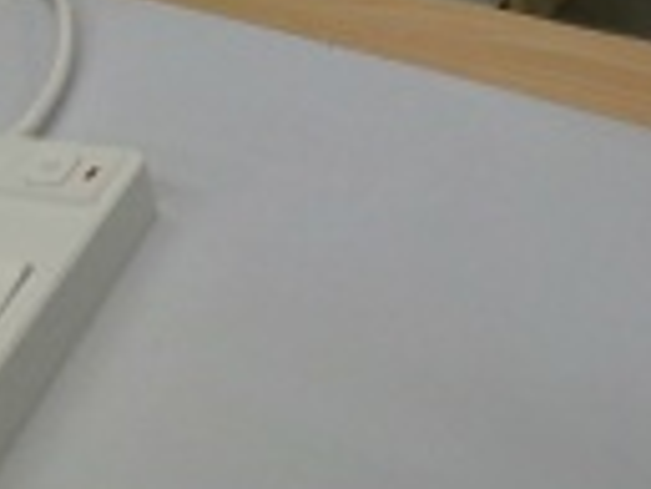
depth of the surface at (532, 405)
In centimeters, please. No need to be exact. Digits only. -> 30
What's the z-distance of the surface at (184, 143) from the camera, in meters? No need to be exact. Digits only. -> 0.41
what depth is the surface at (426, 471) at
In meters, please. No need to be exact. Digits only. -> 0.28
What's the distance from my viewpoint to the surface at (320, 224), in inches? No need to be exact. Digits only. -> 14
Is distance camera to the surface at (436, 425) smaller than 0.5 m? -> Yes
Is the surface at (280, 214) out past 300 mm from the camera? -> Yes
